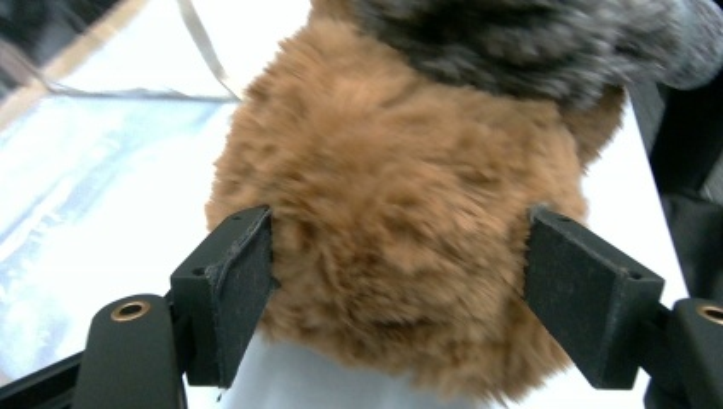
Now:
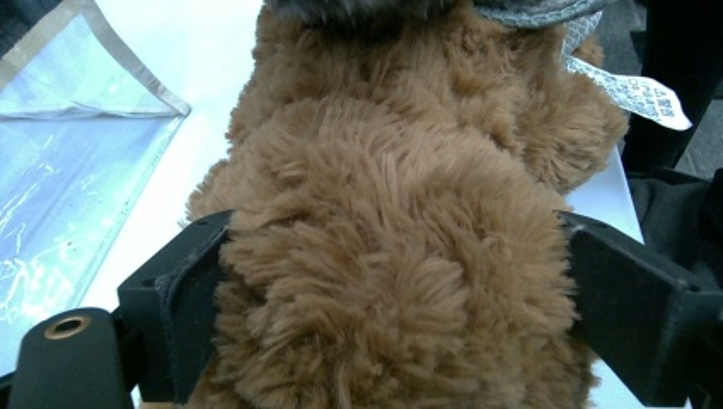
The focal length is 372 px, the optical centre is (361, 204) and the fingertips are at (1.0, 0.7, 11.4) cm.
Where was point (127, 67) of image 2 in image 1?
[200, 49]
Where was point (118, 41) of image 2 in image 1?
[198, 23]
